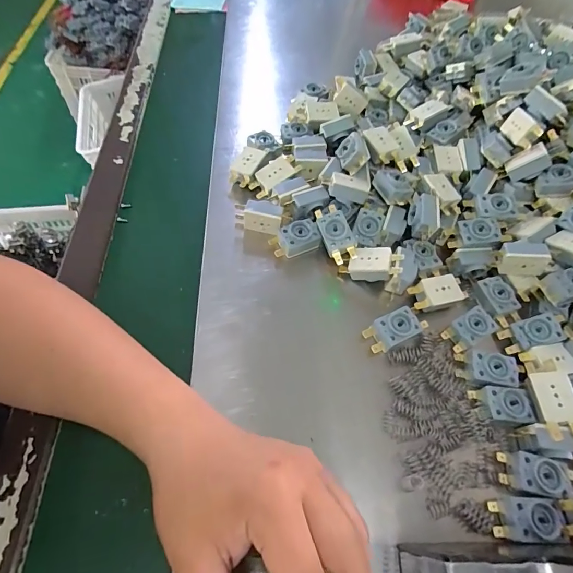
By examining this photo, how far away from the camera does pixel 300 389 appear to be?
317 mm

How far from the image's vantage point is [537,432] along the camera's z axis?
28.7cm

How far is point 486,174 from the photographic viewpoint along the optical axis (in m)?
0.40

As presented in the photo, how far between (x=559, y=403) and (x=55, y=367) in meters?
0.37

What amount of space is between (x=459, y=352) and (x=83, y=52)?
5.283 ft

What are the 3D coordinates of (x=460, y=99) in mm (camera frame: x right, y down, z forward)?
(209, -225, 450)

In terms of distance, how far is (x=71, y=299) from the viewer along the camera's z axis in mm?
297

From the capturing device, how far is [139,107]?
0.51 m

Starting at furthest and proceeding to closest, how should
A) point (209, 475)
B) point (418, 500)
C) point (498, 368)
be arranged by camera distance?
point (498, 368) > point (418, 500) > point (209, 475)

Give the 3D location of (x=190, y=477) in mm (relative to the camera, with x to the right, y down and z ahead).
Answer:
(-51, 101, 205)

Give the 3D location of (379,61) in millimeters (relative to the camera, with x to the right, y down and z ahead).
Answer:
(138, -334, 556)

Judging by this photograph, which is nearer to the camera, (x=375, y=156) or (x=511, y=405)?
(x=511, y=405)

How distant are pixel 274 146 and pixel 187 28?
15.85 inches

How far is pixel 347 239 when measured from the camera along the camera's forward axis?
359 millimetres

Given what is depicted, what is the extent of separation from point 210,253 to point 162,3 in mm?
548

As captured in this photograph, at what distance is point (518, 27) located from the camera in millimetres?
471

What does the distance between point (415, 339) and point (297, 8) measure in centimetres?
74.4

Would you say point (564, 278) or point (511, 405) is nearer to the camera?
point (511, 405)

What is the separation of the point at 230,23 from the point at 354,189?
0.46 meters

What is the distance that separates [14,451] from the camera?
291mm

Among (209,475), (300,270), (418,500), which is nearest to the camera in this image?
(209,475)

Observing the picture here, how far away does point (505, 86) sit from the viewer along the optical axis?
16.46 inches

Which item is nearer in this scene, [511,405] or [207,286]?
[511,405]
